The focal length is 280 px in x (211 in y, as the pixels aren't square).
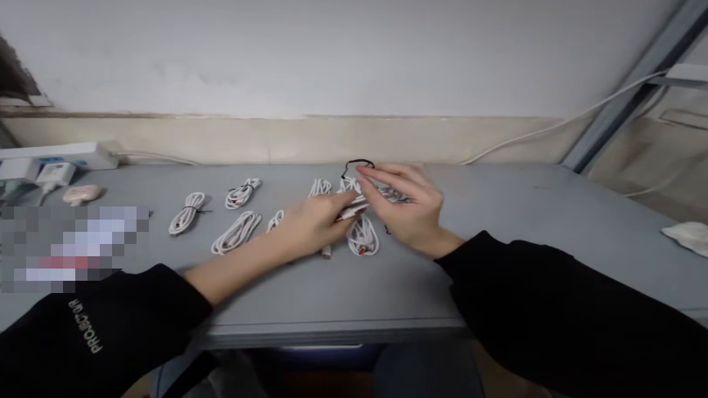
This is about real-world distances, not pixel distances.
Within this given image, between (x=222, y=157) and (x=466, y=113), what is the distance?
49.5 centimetres

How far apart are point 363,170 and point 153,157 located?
474mm

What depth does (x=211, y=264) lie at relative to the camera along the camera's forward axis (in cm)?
24.7

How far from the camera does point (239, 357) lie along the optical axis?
17.89 inches

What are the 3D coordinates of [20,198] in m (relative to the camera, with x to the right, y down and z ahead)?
(-0.515, 0.001, 0.368)

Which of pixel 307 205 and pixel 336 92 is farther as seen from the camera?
pixel 336 92

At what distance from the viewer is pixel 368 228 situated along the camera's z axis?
386mm

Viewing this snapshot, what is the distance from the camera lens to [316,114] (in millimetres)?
485

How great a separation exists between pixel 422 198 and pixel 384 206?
37 mm

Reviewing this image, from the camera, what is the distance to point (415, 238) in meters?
0.288

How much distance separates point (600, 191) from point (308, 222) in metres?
0.586

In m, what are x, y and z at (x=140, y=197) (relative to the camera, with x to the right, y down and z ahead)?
(-0.350, -0.002, 0.415)

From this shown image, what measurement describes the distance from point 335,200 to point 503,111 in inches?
18.62

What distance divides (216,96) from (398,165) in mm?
384

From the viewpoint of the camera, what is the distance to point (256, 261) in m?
0.256

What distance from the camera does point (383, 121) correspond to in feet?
1.721

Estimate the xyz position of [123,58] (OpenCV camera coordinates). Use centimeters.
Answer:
(-37.1, -30.0, 37.8)

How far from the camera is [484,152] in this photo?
2.044 feet

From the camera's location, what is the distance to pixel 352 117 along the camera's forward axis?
1.653 feet
